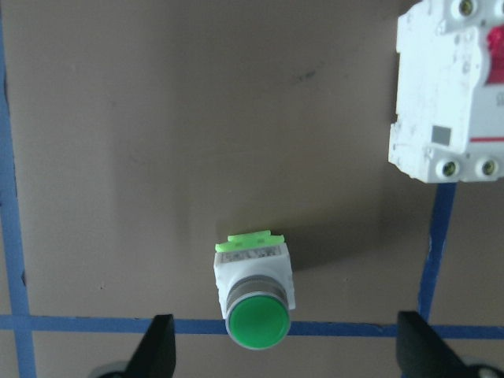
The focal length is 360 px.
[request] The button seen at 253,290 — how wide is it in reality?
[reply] 3.7cm or so.
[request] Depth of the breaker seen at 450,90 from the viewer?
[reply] 14.6cm from the camera.
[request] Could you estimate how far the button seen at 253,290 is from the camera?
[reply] Its depth is about 15.1cm.
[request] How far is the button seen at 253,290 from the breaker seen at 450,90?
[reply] About 11.4cm.
